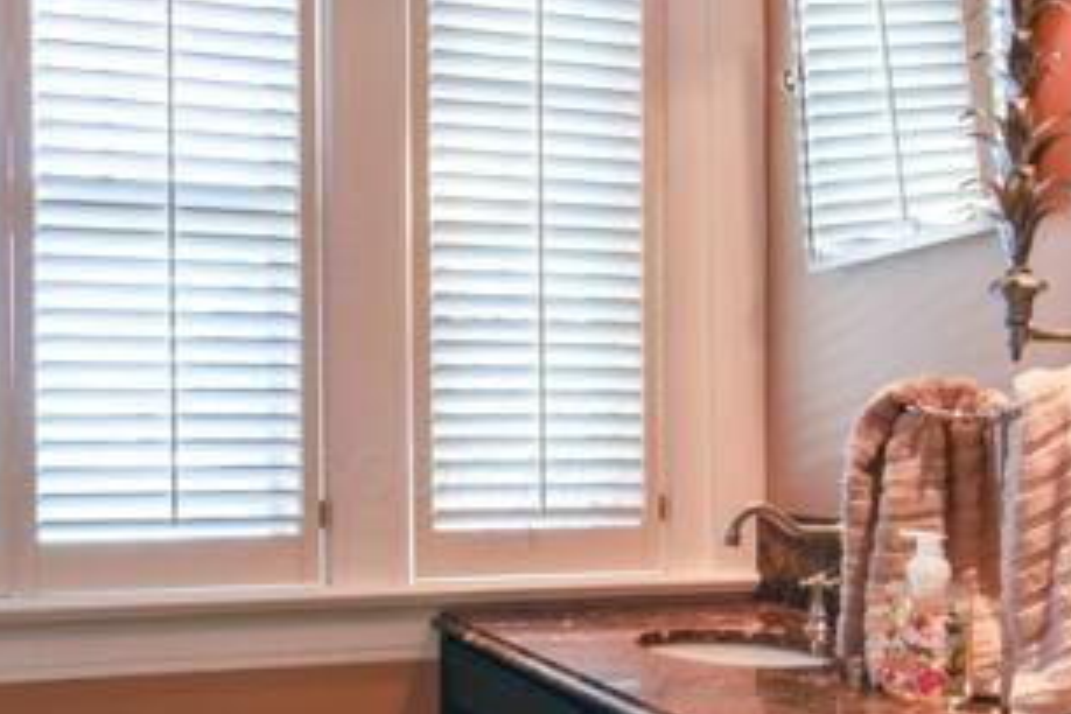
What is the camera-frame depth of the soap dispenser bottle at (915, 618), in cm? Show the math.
Edge pixels: (922, 530), (922, 703)
True size parallel to the image plane ≈ 20.5 cm
Size in the image = 703 - 530 = 173 px
Focal length ≈ 1280 px
Depth = focal length · true size / size in the image = 1280 · 20.5 / 173 = 151.7 cm
